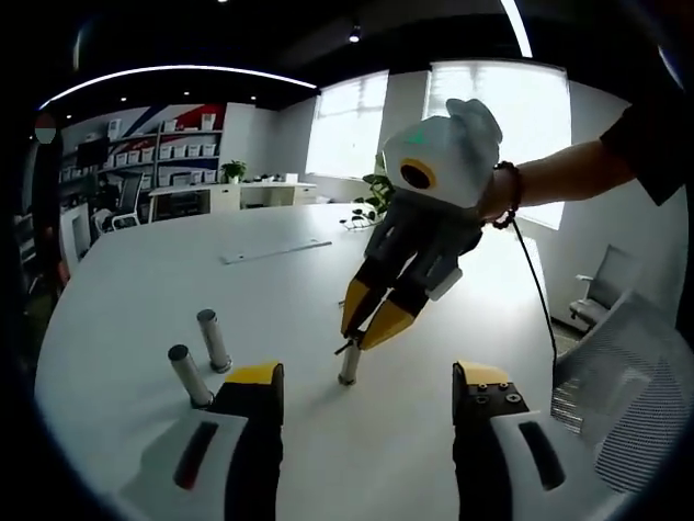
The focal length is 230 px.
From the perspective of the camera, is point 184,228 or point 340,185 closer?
point 184,228

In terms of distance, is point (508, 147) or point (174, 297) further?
point (508, 147)

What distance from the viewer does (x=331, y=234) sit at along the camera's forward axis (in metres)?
0.726

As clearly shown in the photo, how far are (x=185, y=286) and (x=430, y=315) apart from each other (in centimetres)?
41.1

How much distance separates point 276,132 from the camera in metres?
5.066

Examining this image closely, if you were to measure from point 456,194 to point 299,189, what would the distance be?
11.614 feet

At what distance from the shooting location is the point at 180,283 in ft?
1.098

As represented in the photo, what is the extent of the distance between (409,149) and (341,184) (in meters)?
3.786

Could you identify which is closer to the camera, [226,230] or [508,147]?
[226,230]

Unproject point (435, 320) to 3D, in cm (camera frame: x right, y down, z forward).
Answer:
(13.4, 9.2, 32.5)

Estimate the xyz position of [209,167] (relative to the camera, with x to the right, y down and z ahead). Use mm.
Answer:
(-3087, -2067, 4219)

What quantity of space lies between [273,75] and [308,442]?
4570 millimetres

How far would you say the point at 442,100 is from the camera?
219.2 cm

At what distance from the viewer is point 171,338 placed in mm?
214

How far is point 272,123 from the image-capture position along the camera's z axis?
4901mm

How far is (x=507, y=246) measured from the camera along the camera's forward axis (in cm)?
96.1

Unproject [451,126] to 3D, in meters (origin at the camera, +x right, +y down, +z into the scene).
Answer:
(0.064, -0.086, 0.119)

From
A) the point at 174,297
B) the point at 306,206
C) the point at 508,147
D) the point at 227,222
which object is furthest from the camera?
the point at 508,147

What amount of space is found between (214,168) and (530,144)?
221.19 inches

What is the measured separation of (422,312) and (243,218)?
2.468 feet

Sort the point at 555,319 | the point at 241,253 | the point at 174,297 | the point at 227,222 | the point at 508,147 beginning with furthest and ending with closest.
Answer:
the point at 508,147
the point at 555,319
the point at 227,222
the point at 241,253
the point at 174,297

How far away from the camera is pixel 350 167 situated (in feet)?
11.742

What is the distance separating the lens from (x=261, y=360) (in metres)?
0.221
